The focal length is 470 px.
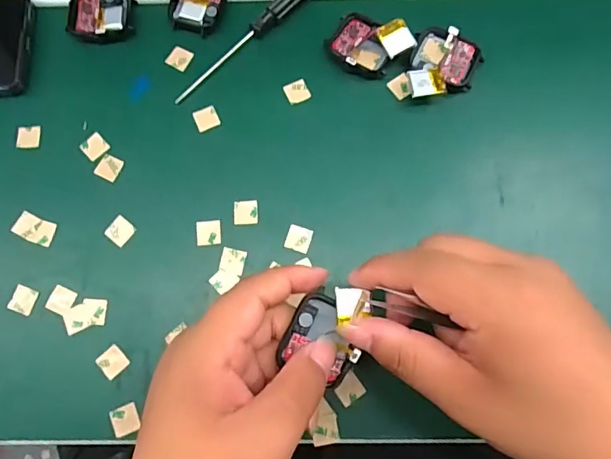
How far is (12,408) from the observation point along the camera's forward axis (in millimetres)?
280

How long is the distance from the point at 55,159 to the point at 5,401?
0.501 feet

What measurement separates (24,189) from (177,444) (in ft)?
0.675

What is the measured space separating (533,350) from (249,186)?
190 mm

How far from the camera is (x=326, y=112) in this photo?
322 millimetres

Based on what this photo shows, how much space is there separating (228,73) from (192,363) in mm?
204

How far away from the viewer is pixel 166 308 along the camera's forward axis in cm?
29.5

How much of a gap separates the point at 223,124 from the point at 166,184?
5.5 centimetres

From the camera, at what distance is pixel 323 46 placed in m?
0.330

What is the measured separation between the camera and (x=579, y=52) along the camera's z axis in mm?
336

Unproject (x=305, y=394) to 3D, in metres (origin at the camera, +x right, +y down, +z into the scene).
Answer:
(0.000, 0.074, 0.218)

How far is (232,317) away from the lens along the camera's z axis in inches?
8.82

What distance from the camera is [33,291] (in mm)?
295

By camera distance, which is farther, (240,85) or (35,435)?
(240,85)

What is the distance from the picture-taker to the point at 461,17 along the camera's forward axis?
1.107 feet

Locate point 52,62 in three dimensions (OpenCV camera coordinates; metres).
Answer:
(-0.182, -0.120, 0.331)

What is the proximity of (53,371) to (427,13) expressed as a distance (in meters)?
0.346

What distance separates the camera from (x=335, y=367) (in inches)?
9.76

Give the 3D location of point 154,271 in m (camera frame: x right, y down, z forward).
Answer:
(-0.097, 0.026, 0.301)

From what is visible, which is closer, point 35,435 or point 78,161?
point 35,435

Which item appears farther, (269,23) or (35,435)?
(269,23)
